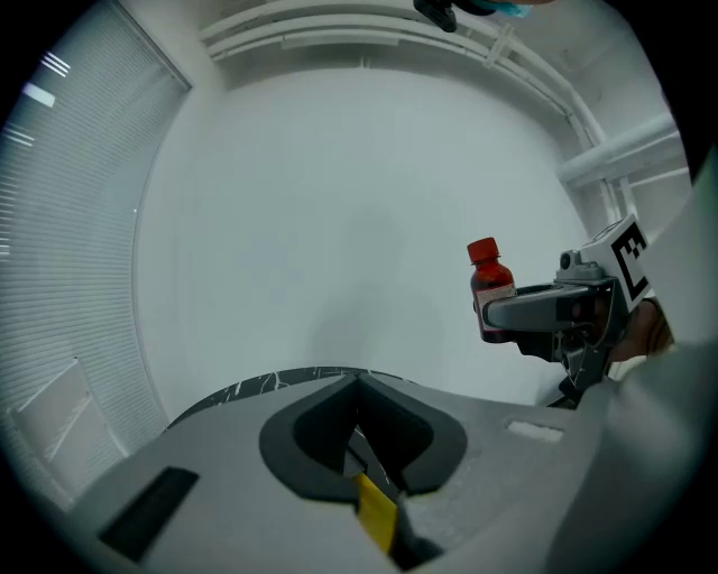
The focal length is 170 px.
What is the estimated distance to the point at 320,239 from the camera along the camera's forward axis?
0.743 meters

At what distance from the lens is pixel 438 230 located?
74.4cm

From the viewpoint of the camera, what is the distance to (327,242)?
2.438ft

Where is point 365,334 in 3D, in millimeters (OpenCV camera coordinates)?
(23, 213, 740)

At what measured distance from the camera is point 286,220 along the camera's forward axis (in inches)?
29.07

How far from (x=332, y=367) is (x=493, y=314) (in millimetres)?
708

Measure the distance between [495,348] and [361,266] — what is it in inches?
31.91

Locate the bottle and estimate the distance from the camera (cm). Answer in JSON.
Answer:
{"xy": [488, 285], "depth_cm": 13.7}

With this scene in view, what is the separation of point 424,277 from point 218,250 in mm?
1040

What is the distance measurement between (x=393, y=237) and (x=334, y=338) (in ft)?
1.735

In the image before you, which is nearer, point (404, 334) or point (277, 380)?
point (277, 380)

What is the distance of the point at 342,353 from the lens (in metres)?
0.737

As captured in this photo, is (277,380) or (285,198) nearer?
(277,380)

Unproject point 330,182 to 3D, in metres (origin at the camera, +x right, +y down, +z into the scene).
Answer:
(-0.144, -0.513, 0.741)

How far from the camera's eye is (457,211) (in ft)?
2.437

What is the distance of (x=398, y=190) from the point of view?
743 mm

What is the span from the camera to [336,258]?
744mm
